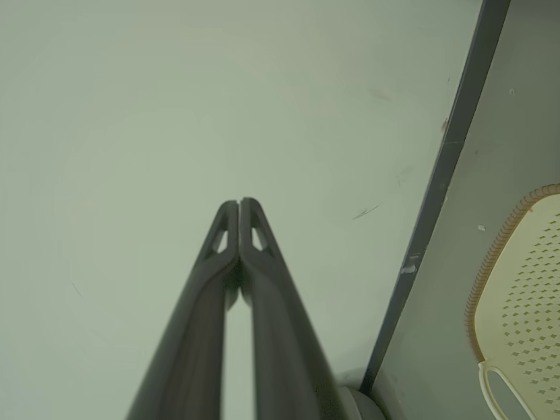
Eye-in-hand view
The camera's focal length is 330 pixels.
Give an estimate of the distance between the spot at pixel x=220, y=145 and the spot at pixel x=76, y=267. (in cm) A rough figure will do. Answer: About 39 cm.
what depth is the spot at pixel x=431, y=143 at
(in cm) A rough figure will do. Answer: About 69 cm.
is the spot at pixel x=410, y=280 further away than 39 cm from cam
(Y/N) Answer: Y.
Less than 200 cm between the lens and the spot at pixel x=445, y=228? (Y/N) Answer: Y.
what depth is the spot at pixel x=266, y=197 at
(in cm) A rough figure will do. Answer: About 67 cm.
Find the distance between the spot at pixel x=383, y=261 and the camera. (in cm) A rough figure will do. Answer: About 90 cm.
